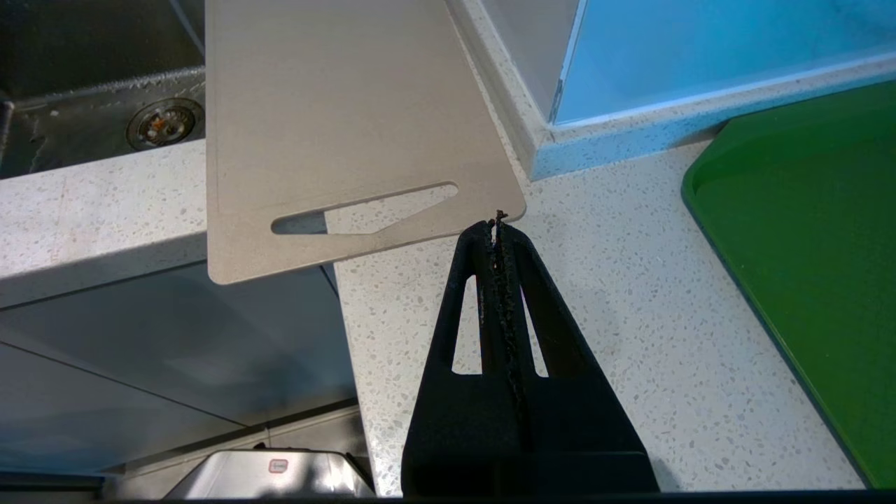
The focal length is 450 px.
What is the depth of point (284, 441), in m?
1.116
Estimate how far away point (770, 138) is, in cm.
37.2
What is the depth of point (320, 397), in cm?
96.0
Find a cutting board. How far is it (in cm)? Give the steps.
Position in the image: (350, 120)
Edge pixels: (206, 141), (499, 138)
Span in pixels = √((499 − 206)² + (141 − 138)²) = 293 px
Actual span ≈ 25.5 cm
Distance = focal length × actual span / span in pixels = 450 × 25.5 / 293 = 39.2 cm
